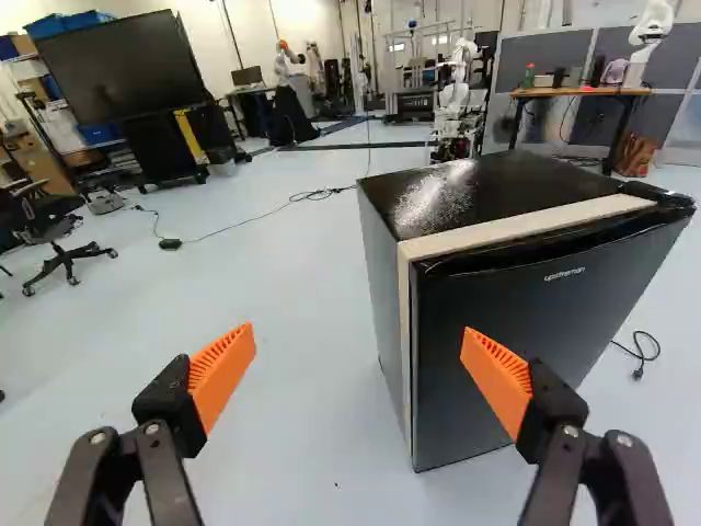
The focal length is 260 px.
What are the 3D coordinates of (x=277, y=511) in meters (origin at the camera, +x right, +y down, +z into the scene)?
(-0.249, 0.707, 0.768)

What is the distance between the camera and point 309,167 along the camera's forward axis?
12.478ft

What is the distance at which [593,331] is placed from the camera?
0.537 meters

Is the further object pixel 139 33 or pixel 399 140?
pixel 399 140

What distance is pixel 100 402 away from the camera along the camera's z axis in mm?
1112

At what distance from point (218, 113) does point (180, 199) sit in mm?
1503

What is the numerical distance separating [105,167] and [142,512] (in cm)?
524.5

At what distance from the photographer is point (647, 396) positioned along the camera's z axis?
92.1 centimetres

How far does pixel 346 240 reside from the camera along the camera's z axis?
2.016 m

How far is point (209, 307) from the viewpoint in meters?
1.557

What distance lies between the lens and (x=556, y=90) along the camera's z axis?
2317 mm

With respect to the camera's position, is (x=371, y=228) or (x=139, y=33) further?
(x=139, y=33)

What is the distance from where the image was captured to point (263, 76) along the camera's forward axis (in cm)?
545.2

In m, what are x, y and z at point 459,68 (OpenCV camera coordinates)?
(0.905, -1.897, 2.369)

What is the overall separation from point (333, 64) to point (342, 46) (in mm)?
646

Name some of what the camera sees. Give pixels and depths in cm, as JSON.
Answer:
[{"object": "wooden-topped desk", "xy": [581, 92], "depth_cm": 220.2}, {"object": "big dark screen", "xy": [122, 65], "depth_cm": 276.4}, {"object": "black fitting", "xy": [657, 194], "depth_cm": 42.3}, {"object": "black fridge", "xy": [460, 203], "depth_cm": 50.1}]

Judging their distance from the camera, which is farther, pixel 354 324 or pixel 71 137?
pixel 71 137

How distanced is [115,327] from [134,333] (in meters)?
0.172
